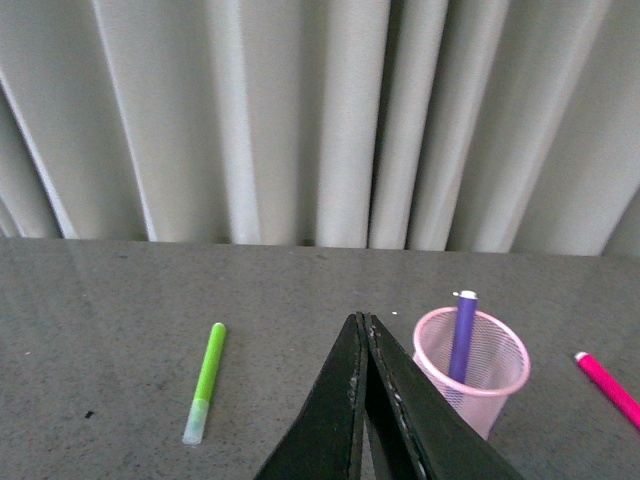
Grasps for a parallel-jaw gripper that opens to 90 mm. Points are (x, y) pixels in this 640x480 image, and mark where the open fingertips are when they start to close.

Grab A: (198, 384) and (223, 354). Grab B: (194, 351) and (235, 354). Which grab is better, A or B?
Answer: B

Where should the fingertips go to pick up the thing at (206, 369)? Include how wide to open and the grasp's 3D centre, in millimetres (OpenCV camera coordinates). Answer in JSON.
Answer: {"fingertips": [[191, 378], [226, 379]], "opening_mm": 35, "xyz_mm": [-111, 133, 398]}

